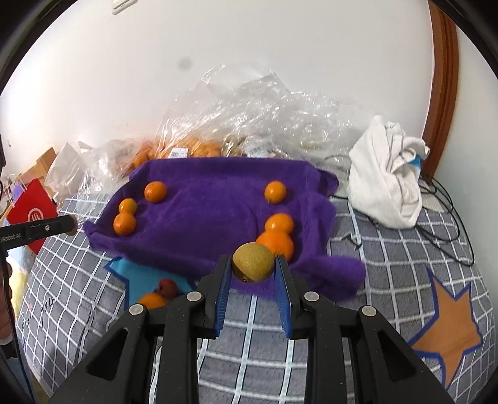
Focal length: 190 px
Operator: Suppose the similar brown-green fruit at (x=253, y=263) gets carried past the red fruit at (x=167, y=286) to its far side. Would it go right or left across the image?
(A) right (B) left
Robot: (B)
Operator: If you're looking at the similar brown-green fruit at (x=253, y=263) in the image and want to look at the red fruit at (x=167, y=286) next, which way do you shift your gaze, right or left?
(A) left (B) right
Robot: (A)
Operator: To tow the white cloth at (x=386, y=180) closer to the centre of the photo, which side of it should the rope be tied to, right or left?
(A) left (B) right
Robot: (A)
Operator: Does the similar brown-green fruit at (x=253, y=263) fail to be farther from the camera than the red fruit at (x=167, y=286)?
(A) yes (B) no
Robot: (A)
